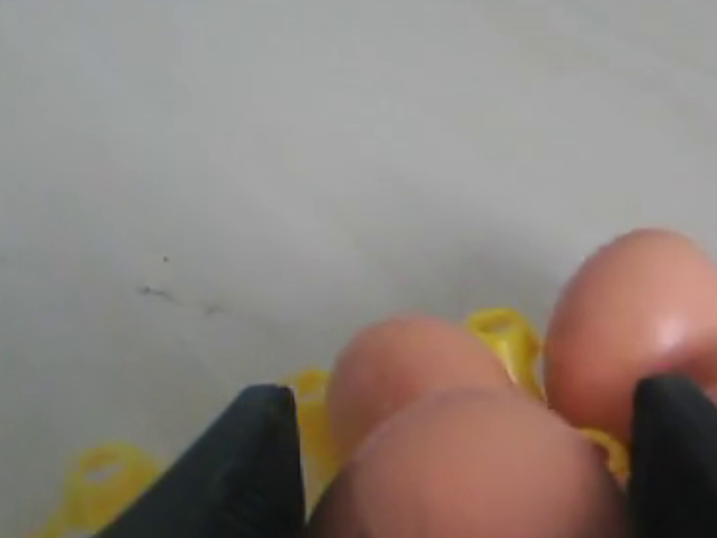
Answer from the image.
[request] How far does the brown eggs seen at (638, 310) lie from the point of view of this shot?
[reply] approx. 21.2 centimetres
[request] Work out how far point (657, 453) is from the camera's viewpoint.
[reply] approx. 10.5 centimetres
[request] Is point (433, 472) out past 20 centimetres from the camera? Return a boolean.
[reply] false
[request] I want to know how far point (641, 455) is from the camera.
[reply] approx. 11.2 centimetres
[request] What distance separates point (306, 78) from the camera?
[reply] approx. 45.0 centimetres
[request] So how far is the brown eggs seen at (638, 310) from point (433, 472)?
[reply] approx. 12.5 centimetres
